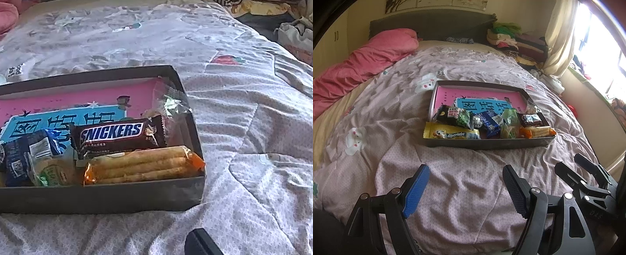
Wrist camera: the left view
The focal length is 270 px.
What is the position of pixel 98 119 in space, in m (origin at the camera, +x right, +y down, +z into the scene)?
(-0.072, -0.010, 0.330)

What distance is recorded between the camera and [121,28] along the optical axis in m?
0.755

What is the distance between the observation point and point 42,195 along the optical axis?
0.664 feet

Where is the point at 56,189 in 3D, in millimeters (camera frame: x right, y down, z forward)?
(-78, 48, 198)

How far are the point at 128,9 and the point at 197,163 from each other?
884mm

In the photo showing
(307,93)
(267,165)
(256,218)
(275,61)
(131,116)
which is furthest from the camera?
(275,61)

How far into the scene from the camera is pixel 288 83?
41.7 centimetres

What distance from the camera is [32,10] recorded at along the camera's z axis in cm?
144.9

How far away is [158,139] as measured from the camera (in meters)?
0.232

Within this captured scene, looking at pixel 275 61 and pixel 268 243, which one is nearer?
pixel 268 243

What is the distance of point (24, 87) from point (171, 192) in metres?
0.301

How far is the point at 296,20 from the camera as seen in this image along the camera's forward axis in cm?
143.6

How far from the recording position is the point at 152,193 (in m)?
0.209

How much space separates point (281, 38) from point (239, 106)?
131.9 cm

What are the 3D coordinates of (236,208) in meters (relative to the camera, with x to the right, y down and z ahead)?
(0.072, 0.066, 0.220)

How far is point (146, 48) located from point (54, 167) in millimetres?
429

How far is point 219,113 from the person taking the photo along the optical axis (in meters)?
0.339

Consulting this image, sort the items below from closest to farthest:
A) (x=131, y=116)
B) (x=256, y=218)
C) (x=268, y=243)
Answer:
(x=268, y=243) < (x=256, y=218) < (x=131, y=116)

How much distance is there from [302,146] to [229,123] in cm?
9.9

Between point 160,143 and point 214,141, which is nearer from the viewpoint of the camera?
point 160,143

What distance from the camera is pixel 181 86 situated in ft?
1.097

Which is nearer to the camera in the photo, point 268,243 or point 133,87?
point 268,243

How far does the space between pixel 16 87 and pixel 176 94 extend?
25.4 cm
